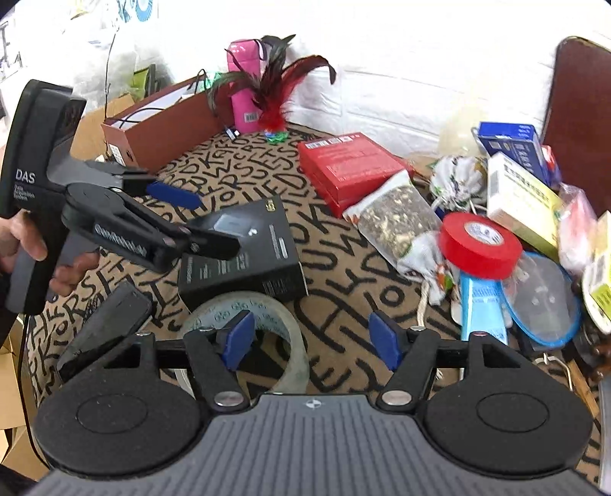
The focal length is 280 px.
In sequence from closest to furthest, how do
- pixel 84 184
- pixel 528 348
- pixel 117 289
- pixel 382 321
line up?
pixel 382 321, pixel 84 184, pixel 528 348, pixel 117 289

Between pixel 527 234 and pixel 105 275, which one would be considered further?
pixel 105 275

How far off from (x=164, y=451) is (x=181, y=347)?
4.9cm

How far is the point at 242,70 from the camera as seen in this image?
1.417ft

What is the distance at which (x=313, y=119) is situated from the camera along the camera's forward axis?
51.2 centimetres

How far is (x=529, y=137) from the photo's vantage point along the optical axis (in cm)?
17.3

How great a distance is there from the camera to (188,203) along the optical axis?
26.5 centimetres

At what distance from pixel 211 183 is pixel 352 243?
9.53 inches

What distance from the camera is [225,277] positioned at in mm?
207

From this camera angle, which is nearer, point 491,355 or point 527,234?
point 491,355

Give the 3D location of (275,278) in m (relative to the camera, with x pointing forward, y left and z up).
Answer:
(0.218, 0.029, -0.024)

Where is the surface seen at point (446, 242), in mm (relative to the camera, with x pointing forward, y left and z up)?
(206, -103, 3)

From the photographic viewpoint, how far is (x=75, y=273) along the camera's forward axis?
16.5cm

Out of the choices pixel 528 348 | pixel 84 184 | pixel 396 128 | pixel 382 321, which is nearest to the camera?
pixel 382 321

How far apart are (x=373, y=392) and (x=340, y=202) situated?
0.638ft

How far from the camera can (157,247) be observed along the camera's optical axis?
5.30 inches

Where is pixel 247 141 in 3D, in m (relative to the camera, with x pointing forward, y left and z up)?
(0.490, 0.122, 0.193)

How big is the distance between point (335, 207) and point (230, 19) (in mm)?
521

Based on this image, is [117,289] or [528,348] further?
[117,289]

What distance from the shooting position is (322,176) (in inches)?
12.66

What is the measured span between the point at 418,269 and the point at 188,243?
178mm

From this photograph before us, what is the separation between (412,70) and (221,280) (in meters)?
0.37

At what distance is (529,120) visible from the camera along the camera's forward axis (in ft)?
0.86
